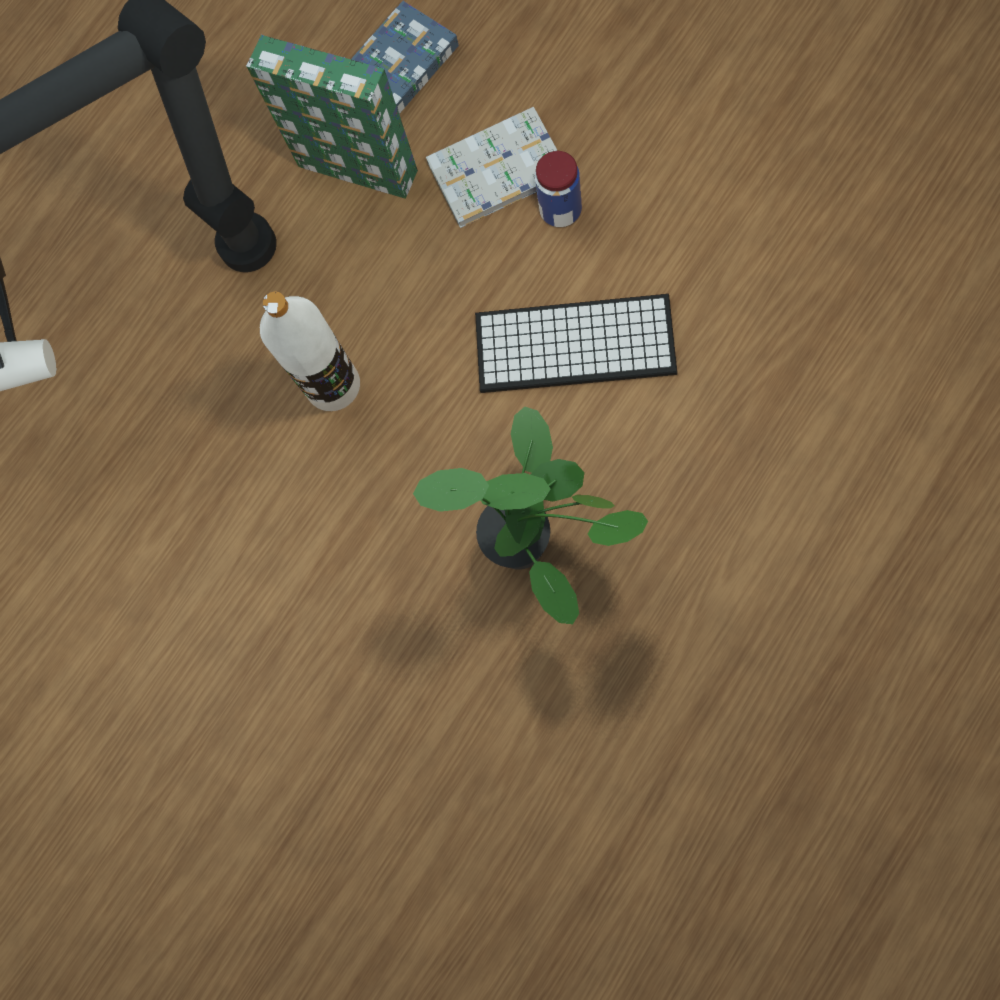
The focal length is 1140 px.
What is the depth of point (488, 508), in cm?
161.8
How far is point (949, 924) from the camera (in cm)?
150.8
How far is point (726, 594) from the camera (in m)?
1.65
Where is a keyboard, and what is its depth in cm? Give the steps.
Pixel: (575, 343)
Edges: (478, 353), (672, 334)
Size in pixels = sqrt((672 - 478)^2 + (353 - 334)^2) = 195 px
Real size ≈ 29.7 cm
Distance from the camera = focal length * real size / size in pixels = 1140 * 29.7 / 195 = 173.6 cm
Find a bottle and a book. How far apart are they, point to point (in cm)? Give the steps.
Bottle: at (309, 351), depth ≈ 156.4 cm
Book: at (491, 166), depth ≈ 183.8 cm
Offset in the image plane ≈ 41.4 cm
Depth offset = 183.8 - 156.4 = 27.4 cm
Total distance = sqrt(offset in the image plane^2 + depth offset^2) = sqrt(41.4^2 + 27.4^2) = 49.6 cm
